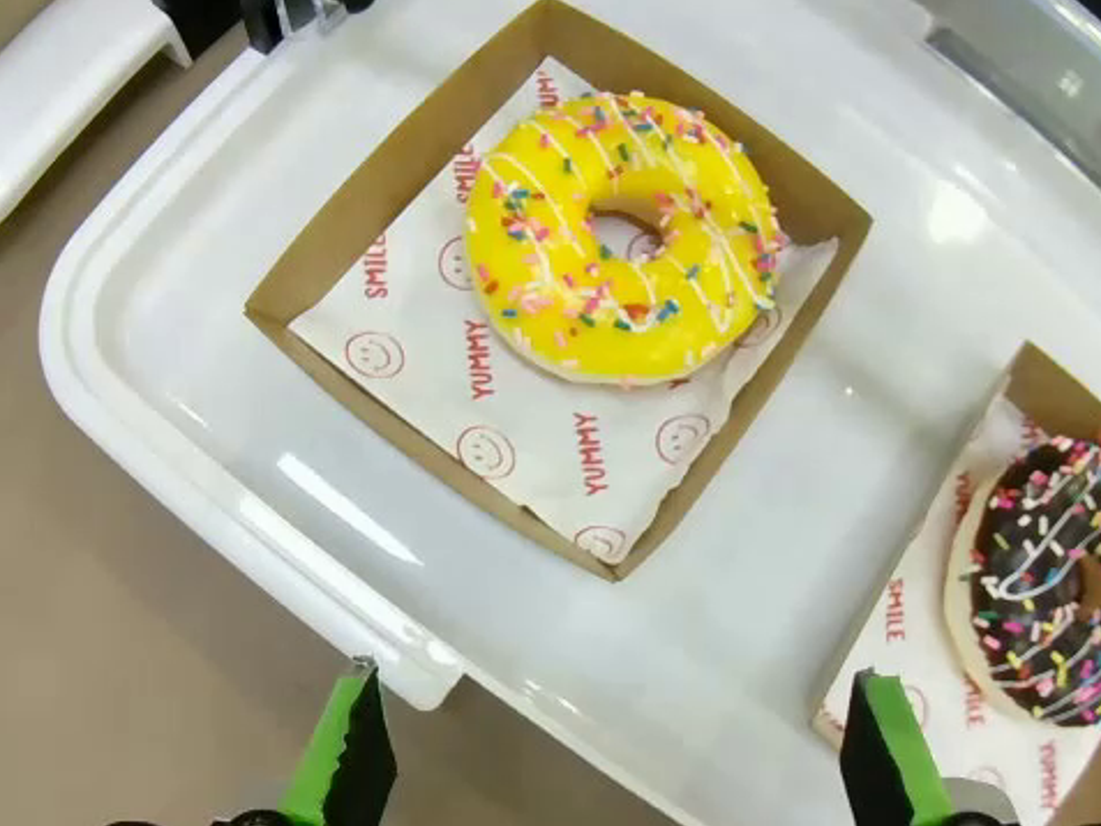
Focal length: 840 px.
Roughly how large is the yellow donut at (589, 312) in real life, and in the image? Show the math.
Actual size ≈ 9.3 cm
Opposite edges: (467, 237), (781, 237)
Size in the image = 781 − 467 = 314 px
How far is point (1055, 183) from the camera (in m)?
0.28
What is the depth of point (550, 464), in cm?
24.7
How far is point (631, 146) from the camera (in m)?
0.23
